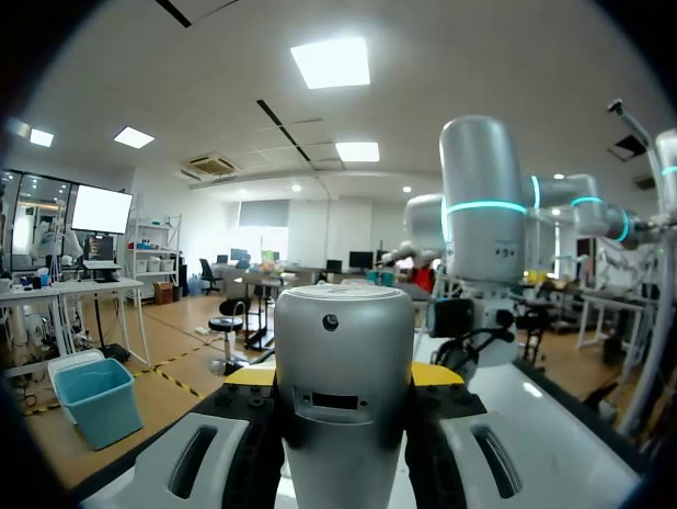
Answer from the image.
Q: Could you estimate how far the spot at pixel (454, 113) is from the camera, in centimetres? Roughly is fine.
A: 198 centimetres
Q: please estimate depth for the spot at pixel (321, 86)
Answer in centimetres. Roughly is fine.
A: 175 centimetres
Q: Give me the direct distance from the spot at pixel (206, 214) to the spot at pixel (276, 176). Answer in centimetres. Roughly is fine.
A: 228 centimetres
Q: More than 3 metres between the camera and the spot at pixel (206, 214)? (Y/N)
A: Y
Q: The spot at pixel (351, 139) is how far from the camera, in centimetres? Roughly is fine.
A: 293 centimetres
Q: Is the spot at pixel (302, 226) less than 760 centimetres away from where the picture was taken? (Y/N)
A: Y
